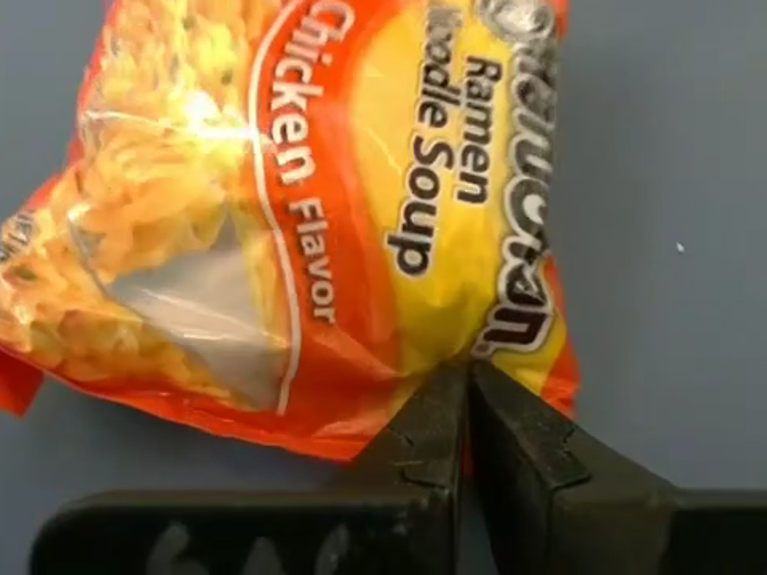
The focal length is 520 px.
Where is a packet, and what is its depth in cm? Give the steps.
Position in the image: (277, 246)
Opposite edges: (2, 229), (544, 229)
Size in pixels = 544 − 2 = 542 px
Actual size ≈ 9.8 cm
Distance = focal length × actual size / size in pixels = 520 × 9.8 / 542 = 9.4 cm
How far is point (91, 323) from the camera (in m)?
0.087
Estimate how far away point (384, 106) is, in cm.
9.6
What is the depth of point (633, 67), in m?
0.173
